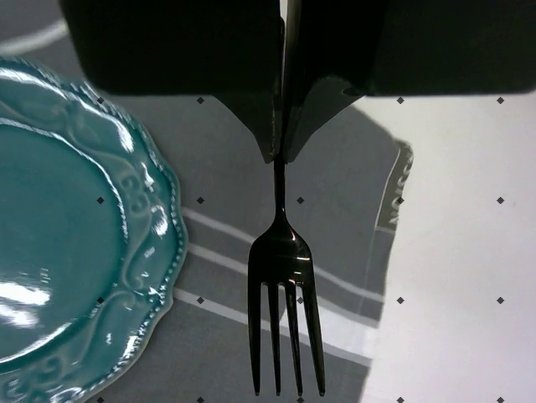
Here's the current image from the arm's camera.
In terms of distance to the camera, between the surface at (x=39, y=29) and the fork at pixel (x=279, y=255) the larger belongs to the surface at (x=39, y=29).
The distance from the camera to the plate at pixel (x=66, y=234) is 19 cm.
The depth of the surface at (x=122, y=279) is 19 cm.
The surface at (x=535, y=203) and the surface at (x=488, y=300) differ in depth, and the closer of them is the surface at (x=488, y=300).
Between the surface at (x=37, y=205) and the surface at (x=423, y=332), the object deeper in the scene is the surface at (x=423, y=332).
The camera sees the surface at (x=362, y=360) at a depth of 26 cm.
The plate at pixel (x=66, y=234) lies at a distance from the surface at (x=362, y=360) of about 23 cm.
